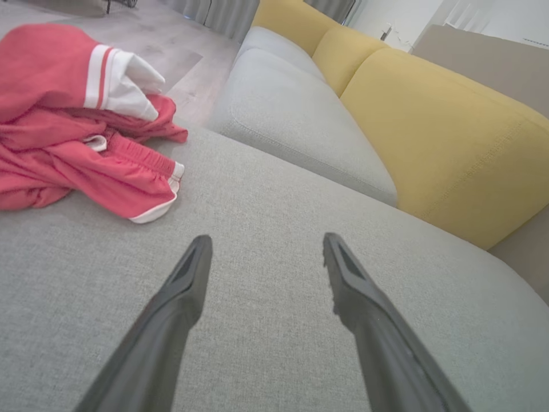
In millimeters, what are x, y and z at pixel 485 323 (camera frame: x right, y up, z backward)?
(308, -171, -413)

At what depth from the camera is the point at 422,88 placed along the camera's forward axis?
951mm

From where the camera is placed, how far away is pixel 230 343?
0.739 feet

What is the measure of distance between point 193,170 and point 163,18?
9.626 feet

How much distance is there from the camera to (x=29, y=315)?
17.8 cm

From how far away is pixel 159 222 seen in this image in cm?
27.2

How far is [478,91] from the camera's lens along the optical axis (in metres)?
0.777

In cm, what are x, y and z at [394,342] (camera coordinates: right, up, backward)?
(2.7, -3.1, -6.5)

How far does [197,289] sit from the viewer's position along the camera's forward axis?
8.7 cm

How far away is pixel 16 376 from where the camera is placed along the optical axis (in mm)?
157

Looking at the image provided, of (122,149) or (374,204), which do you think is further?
(374,204)

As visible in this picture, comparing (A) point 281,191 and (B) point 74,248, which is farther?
(A) point 281,191

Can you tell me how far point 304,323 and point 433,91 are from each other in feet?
3.045

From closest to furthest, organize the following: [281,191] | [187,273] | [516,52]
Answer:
[187,273] < [281,191] < [516,52]

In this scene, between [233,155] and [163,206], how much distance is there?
0.642 feet

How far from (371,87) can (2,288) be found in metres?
1.398

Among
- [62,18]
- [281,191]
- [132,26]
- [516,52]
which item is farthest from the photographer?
[132,26]

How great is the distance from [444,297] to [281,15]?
105.10 inches

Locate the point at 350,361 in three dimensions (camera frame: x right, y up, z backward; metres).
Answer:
(0.069, -0.143, -0.263)

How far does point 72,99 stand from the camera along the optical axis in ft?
0.757

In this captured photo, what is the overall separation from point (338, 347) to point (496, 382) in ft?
0.757

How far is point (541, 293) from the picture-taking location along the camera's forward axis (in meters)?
0.702
